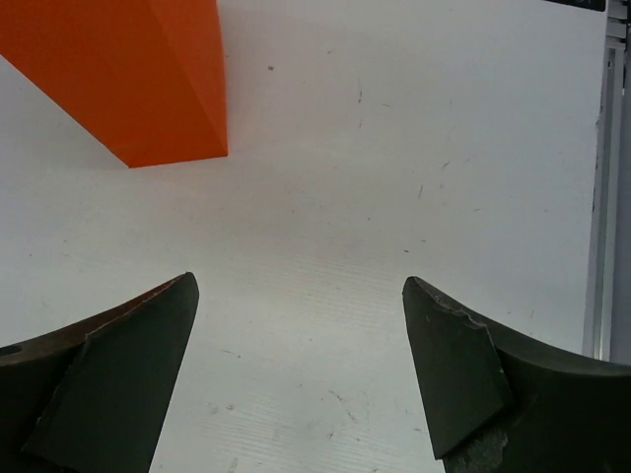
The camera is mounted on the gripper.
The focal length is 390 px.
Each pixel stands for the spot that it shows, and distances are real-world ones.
[request] Based on this photo, what's the distance between point x=241, y=343 and point x=375, y=257?
[reply] Around 162 millimeters
[request] Camera distance of point x=148, y=197?
[reply] Around 420 millimeters
[request] So how far away from us is point x=241, y=343 in this picture?
[reply] Around 384 millimeters
